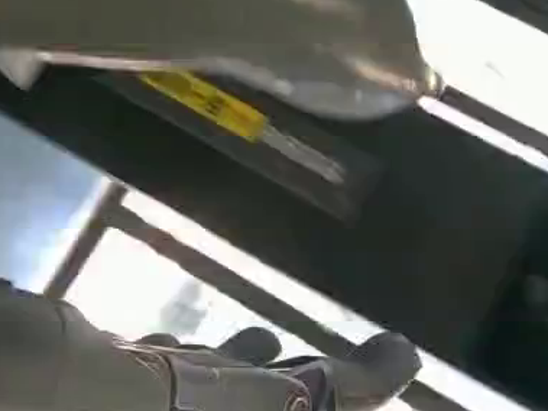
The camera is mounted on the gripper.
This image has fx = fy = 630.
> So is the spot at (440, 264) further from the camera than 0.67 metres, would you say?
No
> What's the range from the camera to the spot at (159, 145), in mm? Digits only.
425
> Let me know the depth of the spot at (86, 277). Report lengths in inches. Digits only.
102.5
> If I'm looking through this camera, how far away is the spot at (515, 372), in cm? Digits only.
39.1
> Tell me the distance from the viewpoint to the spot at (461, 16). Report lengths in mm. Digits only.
2887
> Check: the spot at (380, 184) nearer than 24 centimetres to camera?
No
